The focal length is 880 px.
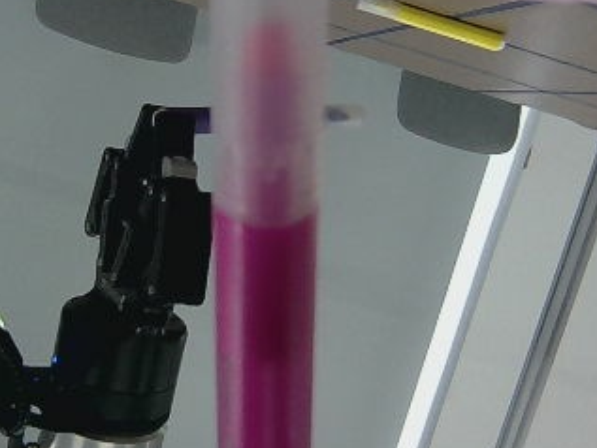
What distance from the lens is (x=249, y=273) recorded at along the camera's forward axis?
13.6 centimetres

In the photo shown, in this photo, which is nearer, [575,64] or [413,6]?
[413,6]

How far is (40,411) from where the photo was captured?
492 millimetres

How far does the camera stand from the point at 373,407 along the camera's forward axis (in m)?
2.666

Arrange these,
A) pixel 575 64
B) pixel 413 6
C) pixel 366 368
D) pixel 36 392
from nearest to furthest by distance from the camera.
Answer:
pixel 36 392, pixel 413 6, pixel 575 64, pixel 366 368

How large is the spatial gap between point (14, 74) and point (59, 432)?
6.801ft

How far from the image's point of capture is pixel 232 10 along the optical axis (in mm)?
124

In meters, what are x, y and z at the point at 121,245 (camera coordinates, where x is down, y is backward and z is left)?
(0.013, -0.502, 0.103)

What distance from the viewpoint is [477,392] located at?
270.0cm

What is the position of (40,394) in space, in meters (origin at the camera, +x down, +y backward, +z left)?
(0.098, -0.488, 0.147)

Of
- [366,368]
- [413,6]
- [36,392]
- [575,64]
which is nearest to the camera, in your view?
[36,392]

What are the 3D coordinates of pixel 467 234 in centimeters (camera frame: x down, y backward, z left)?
(3.0, -261.6, -48.7)

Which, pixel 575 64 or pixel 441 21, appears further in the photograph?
pixel 575 64

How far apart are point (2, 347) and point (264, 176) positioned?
38.8 centimetres

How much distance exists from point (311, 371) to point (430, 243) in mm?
2487

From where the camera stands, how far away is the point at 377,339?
2.632m

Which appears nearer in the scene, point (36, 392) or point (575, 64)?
point (36, 392)

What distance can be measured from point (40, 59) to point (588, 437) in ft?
6.488

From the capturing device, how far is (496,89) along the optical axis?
1243 mm

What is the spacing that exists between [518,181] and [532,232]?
157 mm

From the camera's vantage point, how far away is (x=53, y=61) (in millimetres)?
2394

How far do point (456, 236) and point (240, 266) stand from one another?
251.8 centimetres

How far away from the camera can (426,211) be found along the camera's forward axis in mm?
2583
